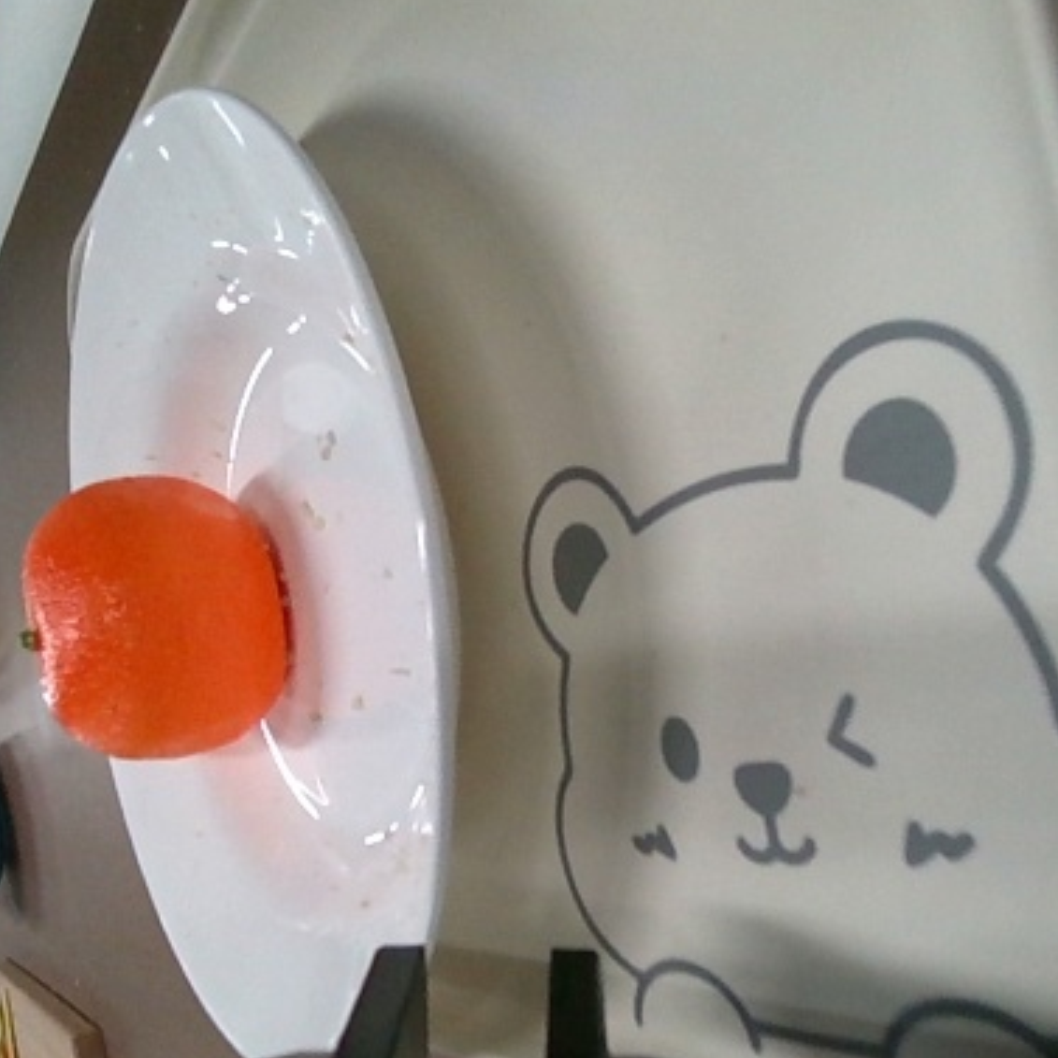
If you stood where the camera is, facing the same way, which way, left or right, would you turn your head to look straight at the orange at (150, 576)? left
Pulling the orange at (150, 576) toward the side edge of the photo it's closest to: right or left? left
